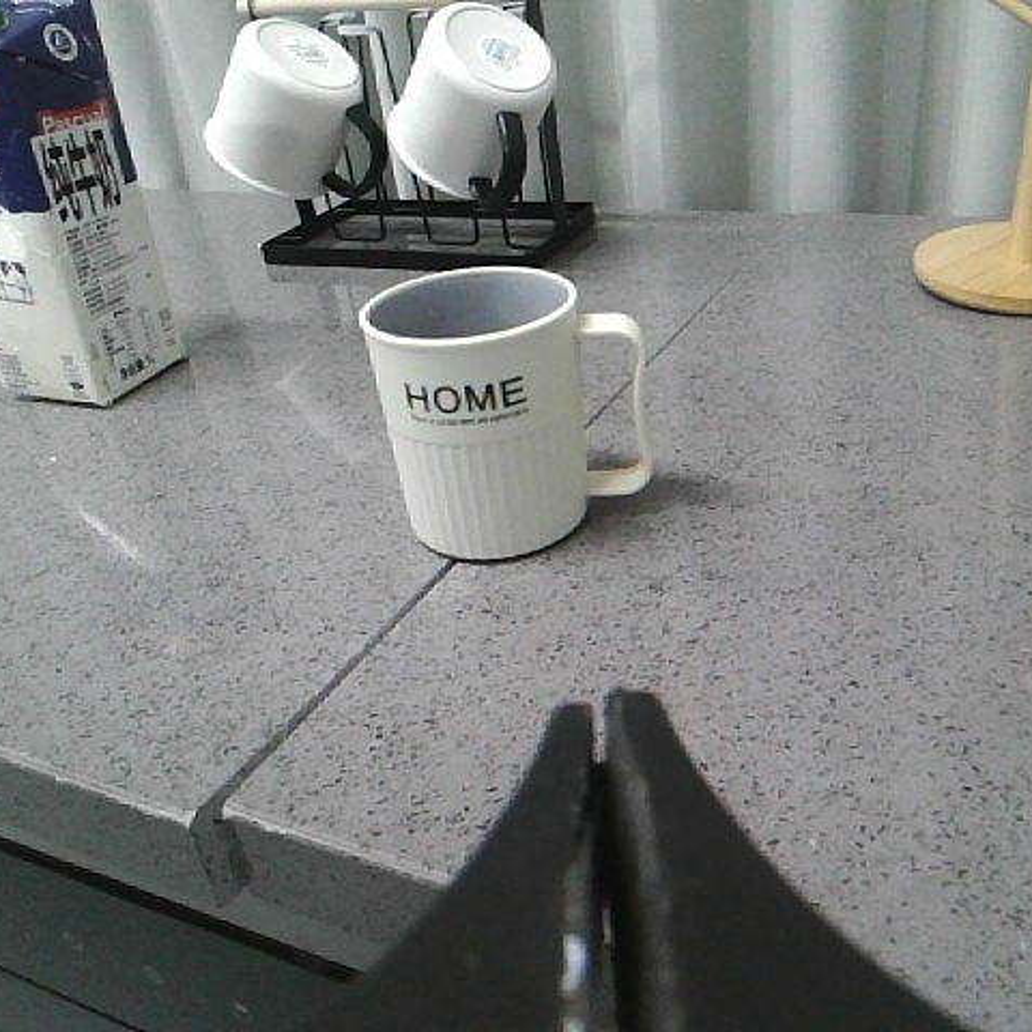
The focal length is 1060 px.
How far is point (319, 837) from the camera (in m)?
0.31
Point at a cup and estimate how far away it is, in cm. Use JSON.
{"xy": [471, 345], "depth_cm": 37.0}
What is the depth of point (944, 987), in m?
0.25
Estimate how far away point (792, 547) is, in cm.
41.4
